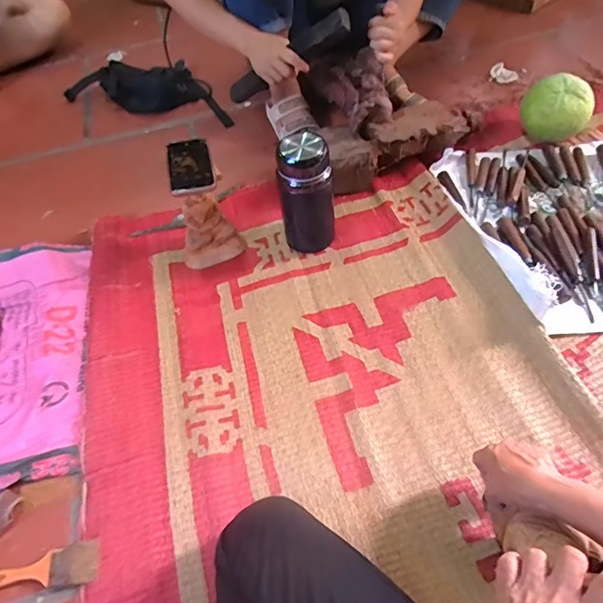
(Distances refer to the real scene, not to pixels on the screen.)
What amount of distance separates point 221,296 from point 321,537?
1.523 ft

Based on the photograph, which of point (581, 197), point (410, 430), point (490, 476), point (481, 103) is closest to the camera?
point (490, 476)

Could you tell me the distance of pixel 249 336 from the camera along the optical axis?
31.47 inches

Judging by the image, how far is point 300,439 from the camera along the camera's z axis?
687 millimetres

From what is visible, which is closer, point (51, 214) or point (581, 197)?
point (581, 197)

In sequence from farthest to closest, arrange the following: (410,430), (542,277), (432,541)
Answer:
(542,277) → (410,430) → (432,541)

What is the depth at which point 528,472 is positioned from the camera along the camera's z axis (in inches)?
19.58

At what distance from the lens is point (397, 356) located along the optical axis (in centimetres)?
75.3

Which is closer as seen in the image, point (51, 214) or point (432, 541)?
point (432, 541)

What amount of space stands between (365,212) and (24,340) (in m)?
0.662

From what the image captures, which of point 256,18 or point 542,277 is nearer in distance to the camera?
point 542,277

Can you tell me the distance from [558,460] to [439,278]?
33.8 cm

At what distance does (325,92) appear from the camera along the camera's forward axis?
1127 millimetres

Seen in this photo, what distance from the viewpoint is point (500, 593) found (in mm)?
411

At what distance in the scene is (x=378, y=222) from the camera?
92.3 centimetres

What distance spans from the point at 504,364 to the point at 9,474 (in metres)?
0.742

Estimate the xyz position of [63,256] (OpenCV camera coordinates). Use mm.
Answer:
(-457, -87, 907)

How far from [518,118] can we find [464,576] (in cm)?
93.6

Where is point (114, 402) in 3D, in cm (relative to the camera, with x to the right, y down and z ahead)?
(-29.0, 15.6, 73.4)

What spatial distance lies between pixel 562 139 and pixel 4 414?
116.4cm

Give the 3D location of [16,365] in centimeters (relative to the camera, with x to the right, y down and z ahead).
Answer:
(-47.6, 10.7, 78.9)

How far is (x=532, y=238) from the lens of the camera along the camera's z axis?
2.774 feet

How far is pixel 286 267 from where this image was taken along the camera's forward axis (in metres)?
0.896
